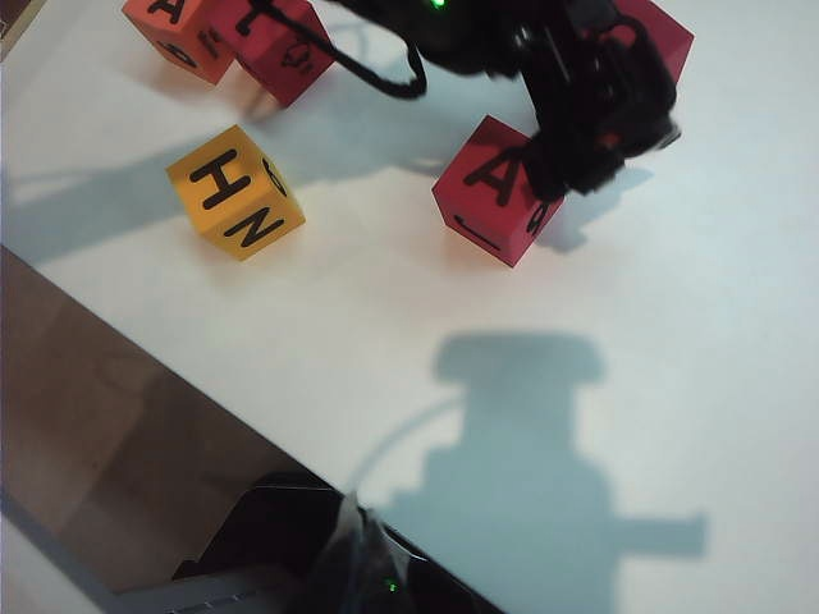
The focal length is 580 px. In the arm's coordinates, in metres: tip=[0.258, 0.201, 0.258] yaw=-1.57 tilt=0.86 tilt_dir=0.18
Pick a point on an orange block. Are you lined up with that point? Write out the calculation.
Orange block: at (174, 26)
Going straight down, the gripper lands at: (486, 498)
Gap right in the picture ~ -0.185 m
Gap up in the picture ~ 0.276 m
Picture right, in the arm's axes = (cos(yaw), sin(yaw)) = (cos(-1.57), sin(-1.57)) = (0.001, -1.000)
Picture up, in the arm's axes = (-sin(yaw), cos(yaw)) = (1.000, 0.001)
Move = gap right * picture right + gap up * picture up = -0.185 * (0.001, -1.000) + 0.276 * (1.000, 0.001) = (0.276, 0.185) m
Target = tip + move = (0.258, 0.201) + (0.276, 0.185) = (0.534, 0.386) m
Length of the move = sqrt(0.276**2 + 0.185**2) = 0.332 m
Lined up (within 0.02 m)? 0.332 >= 0.02, so no
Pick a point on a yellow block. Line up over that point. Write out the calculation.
Yellow block: at (234, 192)
Going straight down, the gripper lands at: (486, 498)
Gap right in the picture ~ -0.134 m
Gap up in the picture ~ 0.161 m
Picture right, in the arm's axes = (cos(yaw), sin(yaw)) = (cos(-1.57), sin(-1.57)) = (0.001, -1.000)
Picture up, in the arm's axes = (-sin(yaw), cos(yaw)) = (1.000, 0.001)
Move = gap right * picture right + gap up * picture up = -0.134 * (0.001, -1.000) + 0.161 * (1.000, 0.001) = (0.161, 0.134) m
Target = tip + move = (0.258, 0.201) + (0.161, 0.134) = (0.419, 0.335) m
Length of the move = sqrt(0.161**2 + 0.134**2) = 0.209 m
Lined up to begin with (within 0.02 m)? 0.209 >= 0.02, so no
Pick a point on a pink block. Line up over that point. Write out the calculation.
Pink block: at (488, 204)
Going straight down, the gripper lands at: (486, 498)
Gap right in the picture ~ 0.008 m
Gap up in the picture ~ 0.144 m
Picture right, in the arm's axes = (cos(yaw), sin(yaw)) = (cos(-1.57), sin(-1.57)) = (0.001, -1.000)
Picture up, in the arm's axes = (-sin(yaw), cos(yaw)) = (1.000, 0.001)
Move = gap right * picture right + gap up * picture up = 0.008 * (0.001, -1.000) + 0.144 * (1.000, 0.001) = (0.144, -0.008) m
Target = tip + move = (0.258, 0.201) + (0.144, -0.008) = (0.402, 0.193) m
Length of the move = sqrt(0.144**2 + (-0.008)**2) = 0.144 m
Lined up to begin with (within 0.02 m)? 0.144 >= 0.02, so no
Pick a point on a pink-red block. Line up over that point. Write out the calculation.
Pink-red block: at (672, 39)
Going straight down, the gripper lands at: (486, 498)
Gap right in the picture ~ 0.101 m
Gap up in the picture ~ 0.226 m
Picture right, in the arm's axes = (cos(yaw), sin(yaw)) = (cos(-1.57), sin(-1.57)) = (0.001, -1.000)
Picture up, in the arm's axes = (-sin(yaw), cos(yaw)) = (1.000, 0.001)
Move = gap right * picture right + gap up * picture up = 0.101 * (0.001, -1.000) + 0.226 * (1.000, 0.001) = (0.226, -0.101) m
Target = tip + move = (0.258, 0.201) + (0.226, -0.101) = (0.484, 0.100) m
Length of the move = sqrt(0.226**2 + (-0.101)**2) = 0.248 m
Lined up to begin with (within 0.02 m)? 0.248 >= 0.02, so no
